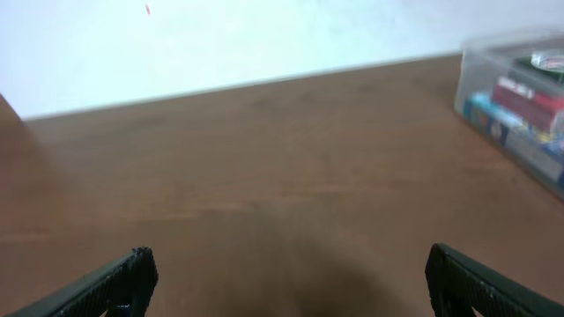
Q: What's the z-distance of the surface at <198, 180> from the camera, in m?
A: 0.387 m
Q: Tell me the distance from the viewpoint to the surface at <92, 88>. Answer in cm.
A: 58.9 cm
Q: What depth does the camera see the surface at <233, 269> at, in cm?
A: 27.3 cm
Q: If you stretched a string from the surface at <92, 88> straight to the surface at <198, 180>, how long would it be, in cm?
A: 38.9 cm
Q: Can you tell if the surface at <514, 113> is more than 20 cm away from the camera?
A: yes
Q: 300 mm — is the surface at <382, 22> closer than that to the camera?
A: no
